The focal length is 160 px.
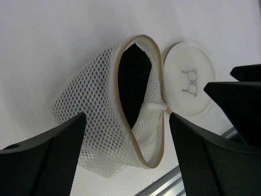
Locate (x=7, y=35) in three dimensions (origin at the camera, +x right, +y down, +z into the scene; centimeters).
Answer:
(-15.8, -8.1, 20.2)

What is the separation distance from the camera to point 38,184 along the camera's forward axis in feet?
0.24

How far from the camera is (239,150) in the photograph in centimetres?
6.5

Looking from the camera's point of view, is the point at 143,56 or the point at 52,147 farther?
the point at 143,56

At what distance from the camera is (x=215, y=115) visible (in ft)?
1.18

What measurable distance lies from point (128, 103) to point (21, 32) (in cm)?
16.9

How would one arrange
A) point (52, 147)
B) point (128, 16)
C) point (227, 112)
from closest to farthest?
point (52, 147) → point (227, 112) → point (128, 16)

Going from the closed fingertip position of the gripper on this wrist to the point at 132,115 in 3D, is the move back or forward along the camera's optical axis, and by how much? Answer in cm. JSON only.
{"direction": "forward", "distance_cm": 7.2}

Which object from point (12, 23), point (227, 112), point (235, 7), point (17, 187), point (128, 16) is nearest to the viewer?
point (17, 187)

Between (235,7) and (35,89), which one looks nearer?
(35,89)

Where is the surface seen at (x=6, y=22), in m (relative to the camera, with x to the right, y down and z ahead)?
(-0.158, -0.097, 0.201)

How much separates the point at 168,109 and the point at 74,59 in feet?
0.60

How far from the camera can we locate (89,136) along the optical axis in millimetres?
177

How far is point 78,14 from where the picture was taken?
23.6 cm

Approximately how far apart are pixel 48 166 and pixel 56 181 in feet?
0.05

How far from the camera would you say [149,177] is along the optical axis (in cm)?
29.2

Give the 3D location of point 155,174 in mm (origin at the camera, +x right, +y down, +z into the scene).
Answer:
(45, 142, 297)

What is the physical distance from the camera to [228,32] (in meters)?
0.37

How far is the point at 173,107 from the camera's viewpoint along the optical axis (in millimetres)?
311

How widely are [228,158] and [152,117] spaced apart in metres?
0.17

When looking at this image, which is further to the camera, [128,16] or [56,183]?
[128,16]

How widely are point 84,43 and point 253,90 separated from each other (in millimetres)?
218

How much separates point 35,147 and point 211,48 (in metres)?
0.38

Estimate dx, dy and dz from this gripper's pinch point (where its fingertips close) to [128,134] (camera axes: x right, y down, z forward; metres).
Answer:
(0.001, 0.017, 0.009)

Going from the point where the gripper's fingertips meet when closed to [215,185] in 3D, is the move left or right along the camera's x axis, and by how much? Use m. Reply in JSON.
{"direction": "right", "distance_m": 0.044}

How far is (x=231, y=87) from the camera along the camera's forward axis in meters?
0.15

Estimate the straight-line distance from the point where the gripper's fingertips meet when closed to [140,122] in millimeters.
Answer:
81
